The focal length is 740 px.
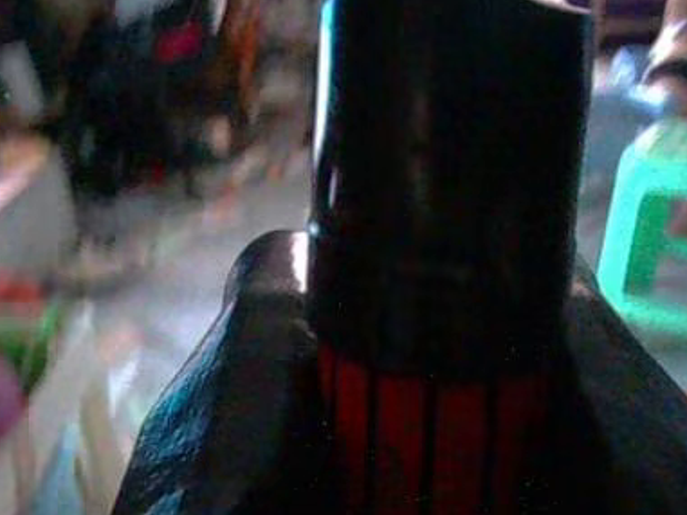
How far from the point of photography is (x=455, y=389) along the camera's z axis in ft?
0.208

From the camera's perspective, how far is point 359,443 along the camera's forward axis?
0.065 m

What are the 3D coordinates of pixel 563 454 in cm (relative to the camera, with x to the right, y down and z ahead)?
(1.7, 1.5, 5.9)

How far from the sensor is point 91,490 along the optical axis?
1.086m

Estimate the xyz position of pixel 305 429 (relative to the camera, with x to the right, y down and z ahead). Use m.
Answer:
(-0.003, 0.014, 0.060)

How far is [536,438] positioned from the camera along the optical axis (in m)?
0.064

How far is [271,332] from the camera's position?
69mm

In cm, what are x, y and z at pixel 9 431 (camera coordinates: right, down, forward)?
(-35.4, 18.4, 80.1)

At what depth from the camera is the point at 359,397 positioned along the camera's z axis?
64 mm

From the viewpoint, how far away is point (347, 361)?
0.206 ft

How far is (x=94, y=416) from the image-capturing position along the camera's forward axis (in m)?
1.031

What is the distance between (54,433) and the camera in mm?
897
